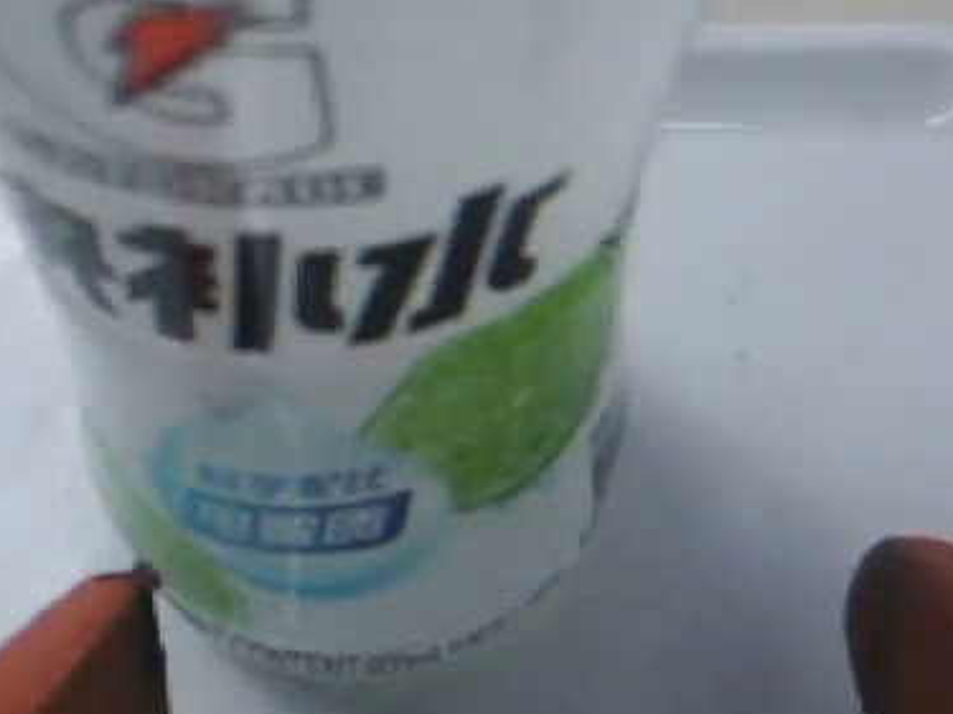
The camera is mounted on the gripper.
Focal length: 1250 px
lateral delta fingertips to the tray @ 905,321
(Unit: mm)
right 67 mm
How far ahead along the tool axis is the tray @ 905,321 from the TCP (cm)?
roughly 9.5 cm
